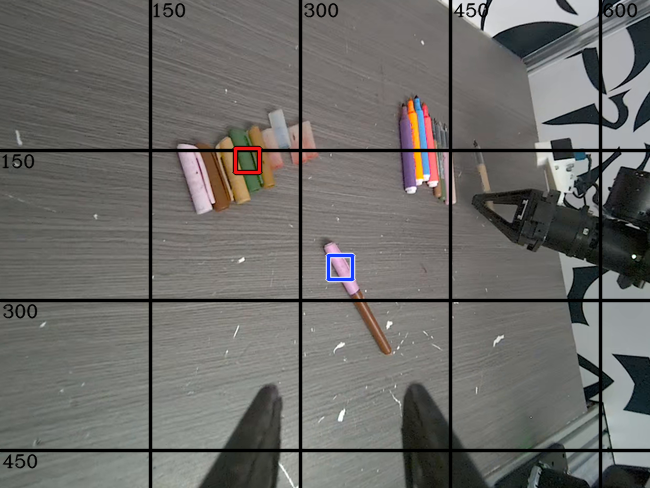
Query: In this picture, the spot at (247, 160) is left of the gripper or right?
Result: Left
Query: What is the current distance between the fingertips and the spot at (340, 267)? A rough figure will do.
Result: 28 centimeters
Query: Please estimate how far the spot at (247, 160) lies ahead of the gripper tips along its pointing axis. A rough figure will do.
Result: 26 centimeters
